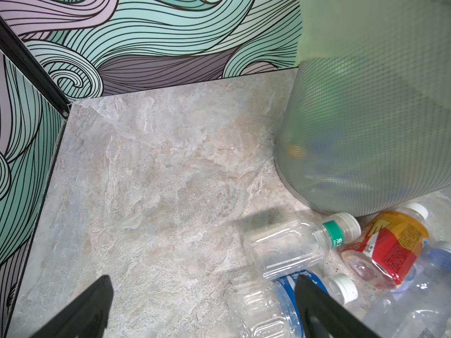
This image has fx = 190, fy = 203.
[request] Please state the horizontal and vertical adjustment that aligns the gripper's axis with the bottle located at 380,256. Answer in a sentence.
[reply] Aligning the claw with the bottle located at 380,256 in the gripper's frame takes 0.223 meters to the right and 0.108 meters down.
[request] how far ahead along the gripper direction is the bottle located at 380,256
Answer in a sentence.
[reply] The approach depth from the fingertips to the bottle located at 380,256 is about 0.105 meters.
